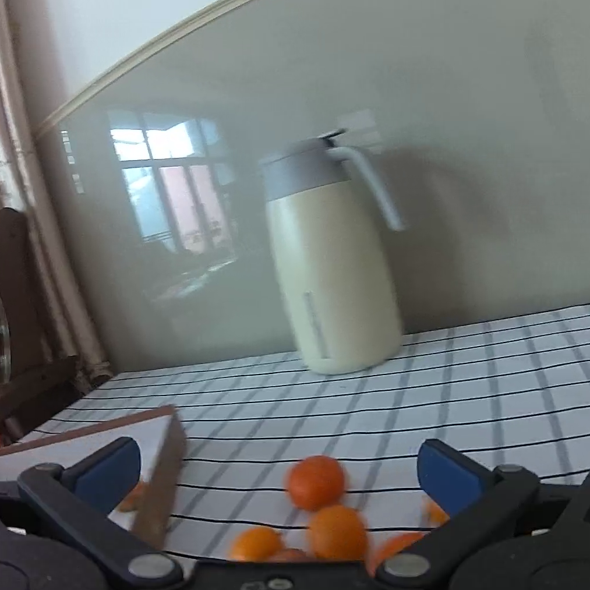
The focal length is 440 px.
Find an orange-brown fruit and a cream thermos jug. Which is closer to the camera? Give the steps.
Orange-brown fruit: at (315, 484), depth ≈ 27.1 cm
Cream thermos jug: at (335, 279), depth ≈ 47.0 cm
Depths: 27.1 < 47.0
Closer: orange-brown fruit
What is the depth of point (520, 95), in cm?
42.5
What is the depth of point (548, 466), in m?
0.241
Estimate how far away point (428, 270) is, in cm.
55.5
